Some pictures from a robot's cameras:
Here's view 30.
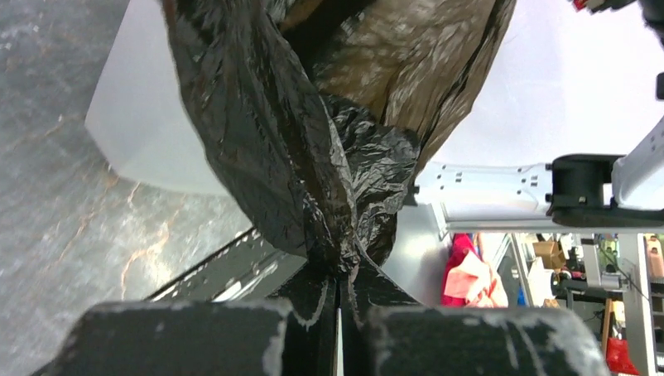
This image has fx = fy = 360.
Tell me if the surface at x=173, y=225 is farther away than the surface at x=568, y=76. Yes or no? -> no
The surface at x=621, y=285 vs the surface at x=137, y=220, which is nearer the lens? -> The surface at x=137, y=220 is closer to the camera.
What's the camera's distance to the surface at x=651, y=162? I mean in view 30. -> 36.0cm or so.
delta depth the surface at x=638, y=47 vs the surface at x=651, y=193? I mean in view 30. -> Approximately 15.4cm.
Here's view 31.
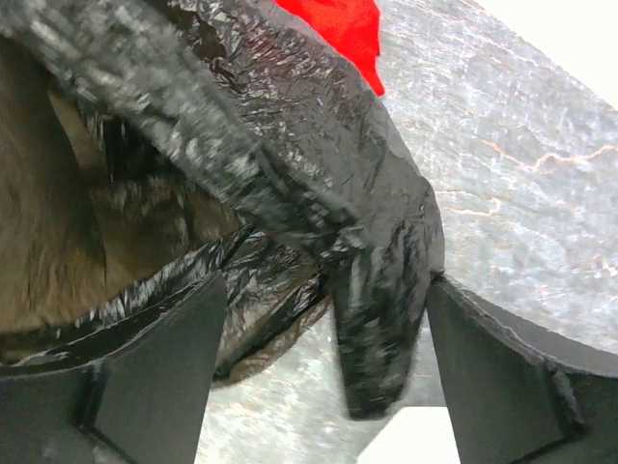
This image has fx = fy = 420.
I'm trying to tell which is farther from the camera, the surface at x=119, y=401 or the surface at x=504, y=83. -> It would be the surface at x=504, y=83.
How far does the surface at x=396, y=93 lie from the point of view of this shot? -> I'd estimate 48.7cm.
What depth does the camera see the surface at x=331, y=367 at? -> I'd estimate 40.0cm.
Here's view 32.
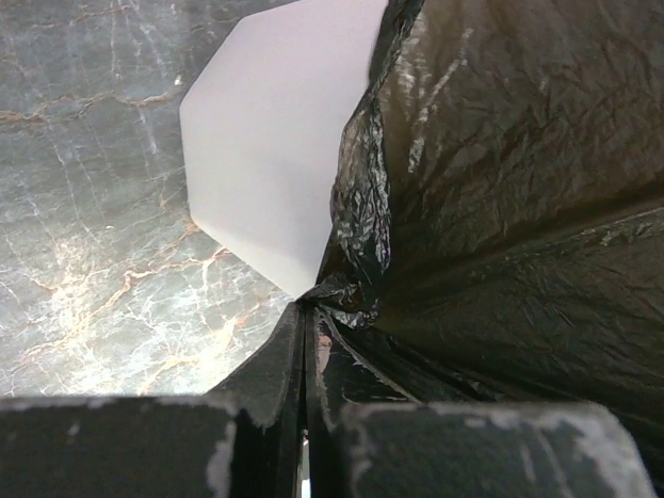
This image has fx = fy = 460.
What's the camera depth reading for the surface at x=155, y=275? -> About 25.3cm.
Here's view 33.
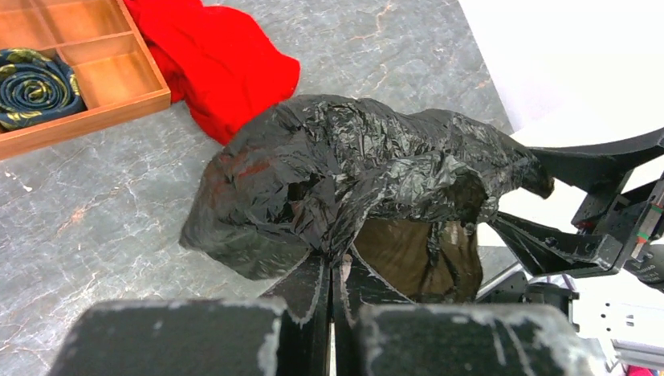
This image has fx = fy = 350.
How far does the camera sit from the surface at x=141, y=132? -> I'd say 45.7cm.
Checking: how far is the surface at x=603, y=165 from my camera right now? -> The surface at x=603, y=165 sits about 28.6cm away.
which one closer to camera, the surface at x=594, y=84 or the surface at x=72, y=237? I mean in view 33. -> The surface at x=72, y=237 is nearer the lens.
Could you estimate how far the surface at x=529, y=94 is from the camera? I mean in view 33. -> It's 77.7cm away.
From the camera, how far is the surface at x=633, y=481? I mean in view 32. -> Looks like 3.1cm.
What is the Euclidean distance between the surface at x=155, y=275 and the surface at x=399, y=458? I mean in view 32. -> Just about 24.5cm.
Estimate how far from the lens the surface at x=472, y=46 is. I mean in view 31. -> Roughly 52.8cm.
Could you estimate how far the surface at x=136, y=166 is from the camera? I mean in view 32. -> Close to 22.9cm.
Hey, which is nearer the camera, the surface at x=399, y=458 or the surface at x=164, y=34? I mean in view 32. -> Going with the surface at x=399, y=458.
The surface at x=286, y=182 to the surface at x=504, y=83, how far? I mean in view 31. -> Looks like 51.5cm.
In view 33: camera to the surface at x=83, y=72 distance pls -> It's about 44.0cm away.
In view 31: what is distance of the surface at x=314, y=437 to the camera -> Looks like 38.1cm.
